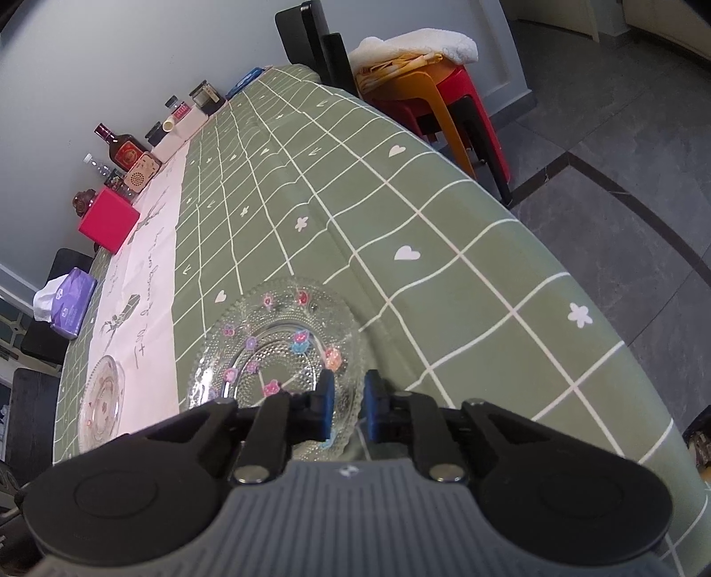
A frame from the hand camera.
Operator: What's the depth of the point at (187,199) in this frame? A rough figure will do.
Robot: 0.49 m.
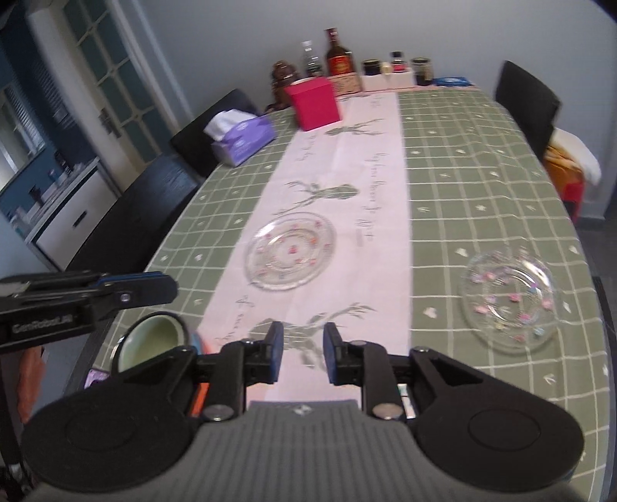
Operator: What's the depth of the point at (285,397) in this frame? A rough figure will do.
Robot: 0.31 m.
